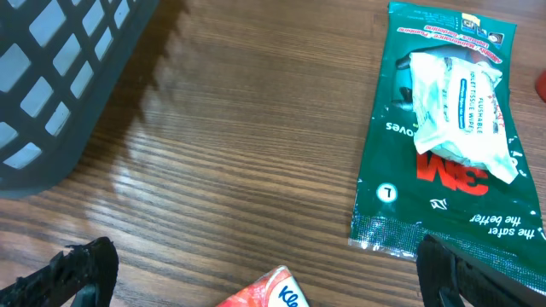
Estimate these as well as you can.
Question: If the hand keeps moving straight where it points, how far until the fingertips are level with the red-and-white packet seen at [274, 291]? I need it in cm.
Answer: 4.7 cm

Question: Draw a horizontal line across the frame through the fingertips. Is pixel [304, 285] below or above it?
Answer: below

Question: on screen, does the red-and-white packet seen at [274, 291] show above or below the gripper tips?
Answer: below

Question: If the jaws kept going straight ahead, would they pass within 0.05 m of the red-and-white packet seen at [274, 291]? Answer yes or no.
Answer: no

